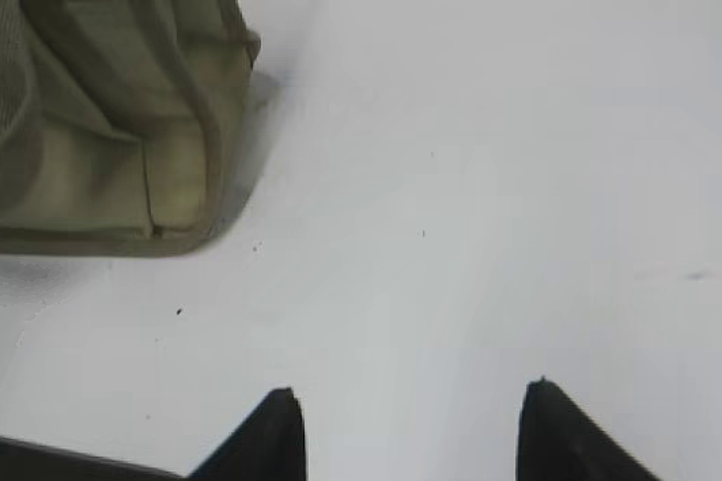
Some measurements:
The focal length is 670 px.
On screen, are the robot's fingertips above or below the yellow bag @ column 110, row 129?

below

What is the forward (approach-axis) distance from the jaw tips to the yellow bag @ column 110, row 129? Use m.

0.260 m

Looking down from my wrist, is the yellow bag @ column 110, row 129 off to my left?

yes

